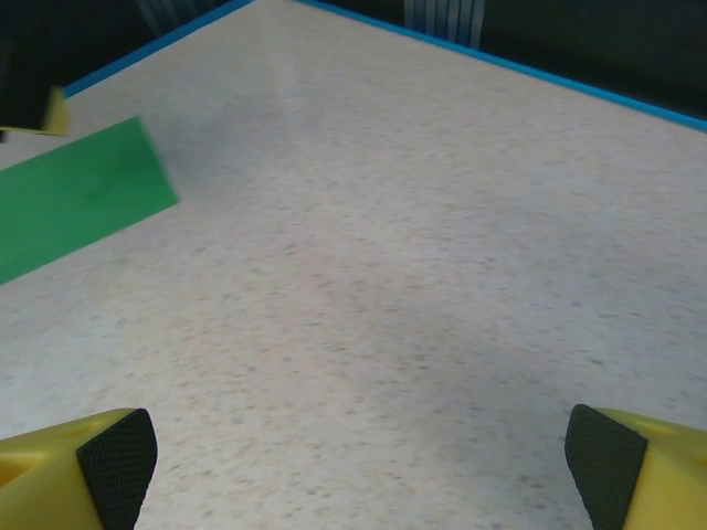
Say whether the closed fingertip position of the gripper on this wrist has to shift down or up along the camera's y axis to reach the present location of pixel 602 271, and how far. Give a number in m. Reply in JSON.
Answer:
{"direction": "up", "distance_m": 0.033}

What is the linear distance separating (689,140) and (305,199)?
0.37m

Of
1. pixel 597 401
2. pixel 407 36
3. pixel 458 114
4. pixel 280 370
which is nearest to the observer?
pixel 597 401

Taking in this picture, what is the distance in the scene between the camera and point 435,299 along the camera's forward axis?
33.9 centimetres

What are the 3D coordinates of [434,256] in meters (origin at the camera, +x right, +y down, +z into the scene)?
(0.067, -0.011, 0.363)

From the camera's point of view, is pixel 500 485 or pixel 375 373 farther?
pixel 375 373

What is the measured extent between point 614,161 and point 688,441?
0.40 meters

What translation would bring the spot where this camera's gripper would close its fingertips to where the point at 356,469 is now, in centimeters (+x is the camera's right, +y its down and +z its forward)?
(-0.1, 9.2, 17.9)

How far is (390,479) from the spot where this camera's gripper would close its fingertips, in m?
0.20

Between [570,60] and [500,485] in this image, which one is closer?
[500,485]

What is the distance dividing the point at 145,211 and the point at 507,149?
37.2 centimetres

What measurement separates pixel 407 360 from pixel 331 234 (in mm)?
139

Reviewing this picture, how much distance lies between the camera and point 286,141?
1.575 feet

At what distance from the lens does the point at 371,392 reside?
0.985 ft

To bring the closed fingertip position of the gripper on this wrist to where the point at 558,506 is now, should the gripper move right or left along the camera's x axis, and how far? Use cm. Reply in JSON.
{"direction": "right", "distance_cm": 11.6}

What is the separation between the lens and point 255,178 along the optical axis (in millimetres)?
450

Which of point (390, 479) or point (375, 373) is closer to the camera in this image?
point (390, 479)

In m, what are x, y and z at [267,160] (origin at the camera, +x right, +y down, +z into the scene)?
(-0.094, -0.117, 0.465)

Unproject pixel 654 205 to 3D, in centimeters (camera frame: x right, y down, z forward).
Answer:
(25.7, -5.5, 36.8)

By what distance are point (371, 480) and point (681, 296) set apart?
0.26 m

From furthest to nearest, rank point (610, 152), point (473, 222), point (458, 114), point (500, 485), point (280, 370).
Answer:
1. point (458, 114)
2. point (610, 152)
3. point (473, 222)
4. point (280, 370)
5. point (500, 485)

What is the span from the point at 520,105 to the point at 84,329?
1.581 ft

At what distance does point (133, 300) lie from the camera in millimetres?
373

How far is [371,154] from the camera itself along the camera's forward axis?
45.1 cm

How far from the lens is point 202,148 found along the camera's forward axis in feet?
1.61

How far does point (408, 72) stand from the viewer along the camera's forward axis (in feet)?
1.76

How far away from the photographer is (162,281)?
38.2cm
